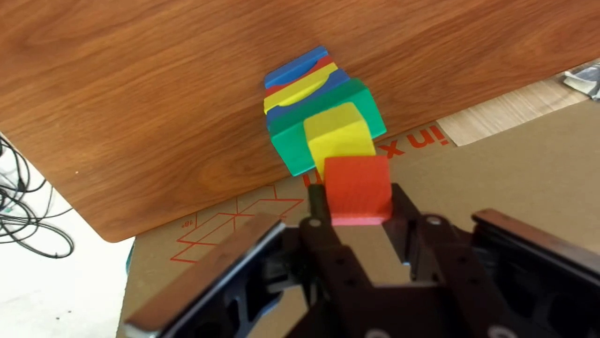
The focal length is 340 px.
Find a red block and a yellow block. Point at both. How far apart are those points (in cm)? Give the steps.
Red block: pixel (357, 174), depth ≈ 16.2 cm
Yellow block: pixel (336, 128), depth ≈ 16.8 cm
Difference across the image ≈ 2.4 cm
Depth difference = 16.8 - 16.2 = 0.6 cm
Distance = √(difference across the image² + depth difference²) = √(2.4² + 0.6²) = 2.5 cm
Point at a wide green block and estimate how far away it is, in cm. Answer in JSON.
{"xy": [286, 128], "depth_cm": 19.9}
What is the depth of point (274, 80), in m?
0.297
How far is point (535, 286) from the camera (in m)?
0.108
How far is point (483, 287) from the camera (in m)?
0.085
